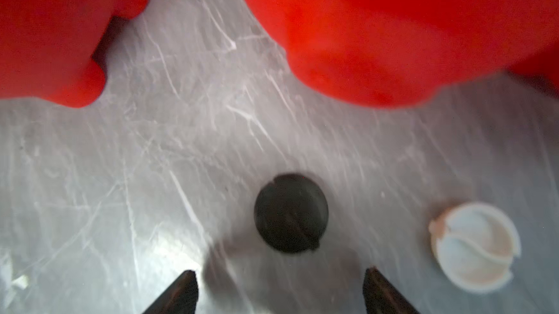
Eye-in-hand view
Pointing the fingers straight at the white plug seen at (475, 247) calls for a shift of 85 mm to the right and 13 mm up.
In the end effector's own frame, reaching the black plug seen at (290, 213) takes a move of 4 mm to the right, 24 mm up and 15 mm forward.
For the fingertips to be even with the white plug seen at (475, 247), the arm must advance 7 mm.
